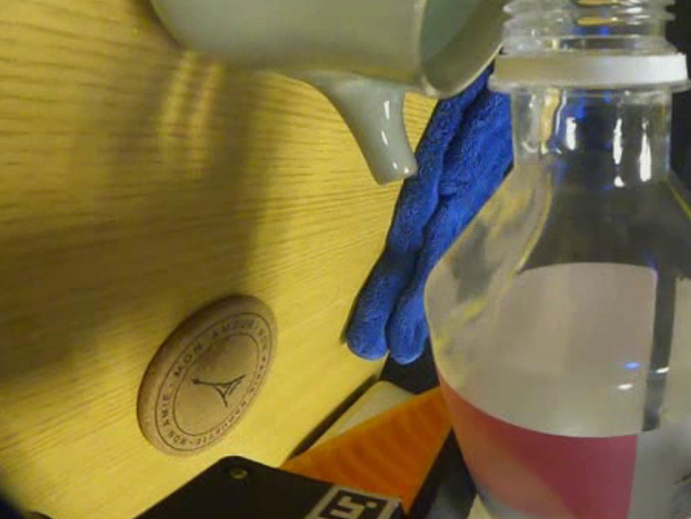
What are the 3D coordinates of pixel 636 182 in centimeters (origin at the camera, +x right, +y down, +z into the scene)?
(4.5, -1.3, 6.6)

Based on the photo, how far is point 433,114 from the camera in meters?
0.371

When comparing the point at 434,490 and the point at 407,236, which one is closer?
the point at 434,490

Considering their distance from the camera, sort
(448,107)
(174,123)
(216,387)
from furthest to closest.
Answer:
(448,107), (216,387), (174,123)

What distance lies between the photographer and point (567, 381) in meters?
0.067

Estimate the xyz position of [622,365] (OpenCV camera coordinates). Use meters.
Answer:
(0.039, 0.020, 0.063)

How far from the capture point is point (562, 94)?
2.50 inches

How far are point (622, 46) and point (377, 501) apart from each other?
10.1cm

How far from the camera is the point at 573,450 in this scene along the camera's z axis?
0.237ft

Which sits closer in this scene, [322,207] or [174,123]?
[174,123]

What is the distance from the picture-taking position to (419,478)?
0.322ft

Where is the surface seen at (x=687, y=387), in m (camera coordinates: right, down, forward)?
(0.050, 0.026, 0.061)

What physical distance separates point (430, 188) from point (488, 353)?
314mm

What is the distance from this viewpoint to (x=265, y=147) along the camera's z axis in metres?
0.225

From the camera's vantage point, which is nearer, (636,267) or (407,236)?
(636,267)

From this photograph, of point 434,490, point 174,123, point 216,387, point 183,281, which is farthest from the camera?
point 216,387

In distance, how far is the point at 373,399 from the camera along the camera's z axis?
457mm

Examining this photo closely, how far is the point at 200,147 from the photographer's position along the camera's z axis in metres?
0.192

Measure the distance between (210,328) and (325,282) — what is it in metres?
0.118

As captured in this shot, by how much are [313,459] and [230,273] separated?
155mm

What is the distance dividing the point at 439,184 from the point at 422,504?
0.322m

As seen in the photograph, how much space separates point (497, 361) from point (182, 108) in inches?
6.00

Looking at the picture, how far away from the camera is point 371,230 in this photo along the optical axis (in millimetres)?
368
